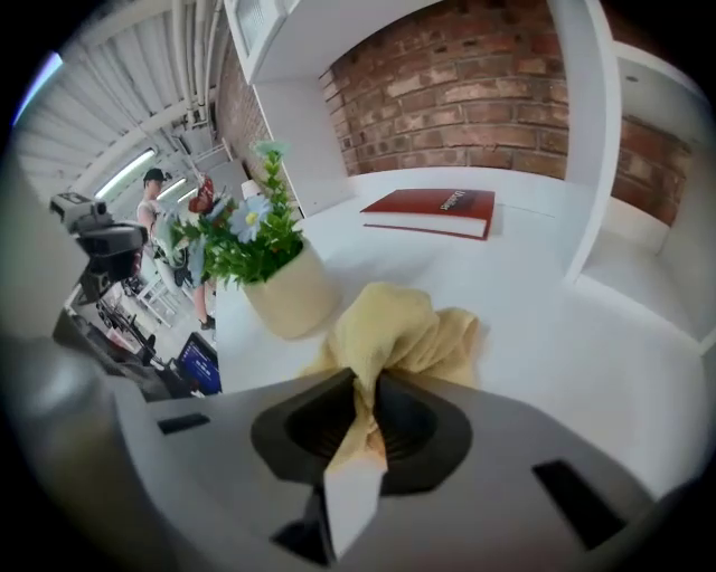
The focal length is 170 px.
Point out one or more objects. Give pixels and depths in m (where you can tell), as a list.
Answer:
- crumpled yellow cloth (412, 325)
- cream flower pot (285, 295): 0.156 m
- red book (430, 212): 0.264 m

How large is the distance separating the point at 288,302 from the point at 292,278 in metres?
0.025

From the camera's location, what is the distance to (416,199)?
1.092 feet

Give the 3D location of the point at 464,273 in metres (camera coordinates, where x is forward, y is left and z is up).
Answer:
(0.193, -0.128, 0.014)

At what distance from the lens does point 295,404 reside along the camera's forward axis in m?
0.056

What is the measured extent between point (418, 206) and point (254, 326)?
13.68 inches

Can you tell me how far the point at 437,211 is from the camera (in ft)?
0.853

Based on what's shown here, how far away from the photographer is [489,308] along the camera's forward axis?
149mm

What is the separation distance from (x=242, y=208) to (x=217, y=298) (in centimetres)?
33.8

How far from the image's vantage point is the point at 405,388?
7.2cm

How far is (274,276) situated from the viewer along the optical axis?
5.69 inches

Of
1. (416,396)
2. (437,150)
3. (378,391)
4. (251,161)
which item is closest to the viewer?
(416,396)

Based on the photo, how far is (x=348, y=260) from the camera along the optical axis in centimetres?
28.5

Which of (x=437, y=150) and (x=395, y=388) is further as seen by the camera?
(x=437, y=150)

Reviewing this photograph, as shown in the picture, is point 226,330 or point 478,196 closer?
point 226,330

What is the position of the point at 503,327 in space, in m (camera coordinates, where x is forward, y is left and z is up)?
(0.130, -0.133, -0.041)

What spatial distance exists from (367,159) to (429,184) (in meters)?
0.345

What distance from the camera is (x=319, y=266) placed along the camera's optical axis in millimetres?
183
